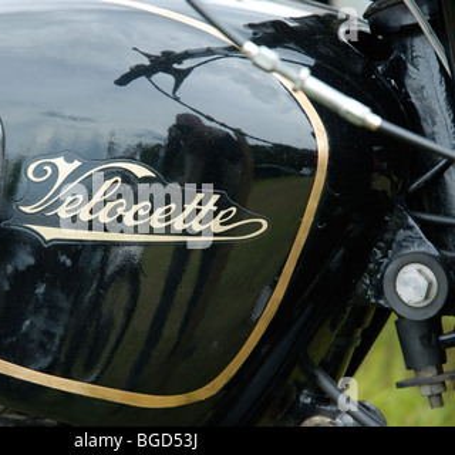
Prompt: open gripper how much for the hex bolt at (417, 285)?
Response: around 2.3 centimeters

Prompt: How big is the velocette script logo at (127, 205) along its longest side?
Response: around 13.6 centimeters

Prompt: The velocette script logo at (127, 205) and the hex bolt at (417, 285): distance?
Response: around 16.9 centimeters

